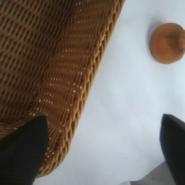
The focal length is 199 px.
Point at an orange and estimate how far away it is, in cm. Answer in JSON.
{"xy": [169, 42], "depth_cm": 41.9}
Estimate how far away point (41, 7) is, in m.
0.283
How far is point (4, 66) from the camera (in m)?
0.263
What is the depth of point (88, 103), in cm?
36.0
